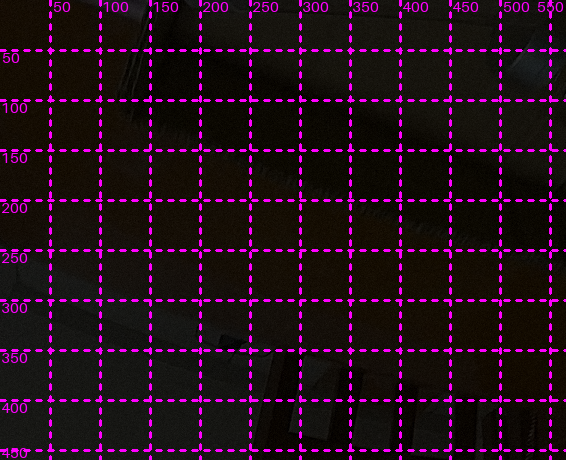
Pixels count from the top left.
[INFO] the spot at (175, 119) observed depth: 28 centimeters
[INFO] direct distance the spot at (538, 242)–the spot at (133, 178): 26 centimeters
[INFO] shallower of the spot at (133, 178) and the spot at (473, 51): the spot at (473, 51)
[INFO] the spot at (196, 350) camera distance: 215 centimeters
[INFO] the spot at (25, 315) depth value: 199 centimeters
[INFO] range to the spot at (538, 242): 32 centimeters
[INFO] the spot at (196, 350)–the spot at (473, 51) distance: 198 centimeters
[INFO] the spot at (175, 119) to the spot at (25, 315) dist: 194 centimeters
